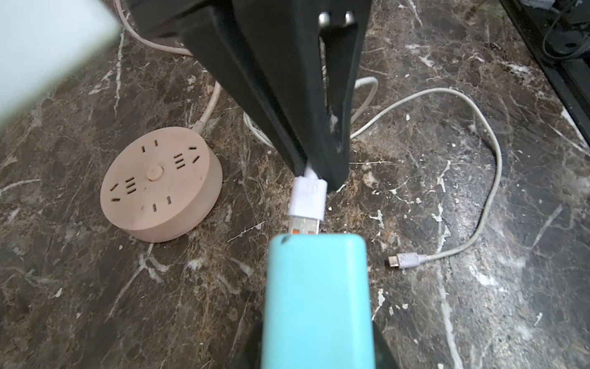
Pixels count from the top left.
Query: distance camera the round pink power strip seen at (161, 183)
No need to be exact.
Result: about 0.25 m
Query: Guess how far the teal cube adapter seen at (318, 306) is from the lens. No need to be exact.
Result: about 0.07 m
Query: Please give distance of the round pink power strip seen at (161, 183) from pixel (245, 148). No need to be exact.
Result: about 0.08 m
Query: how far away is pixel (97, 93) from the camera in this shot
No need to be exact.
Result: about 0.38 m
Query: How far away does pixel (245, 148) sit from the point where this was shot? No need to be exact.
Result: about 0.29 m
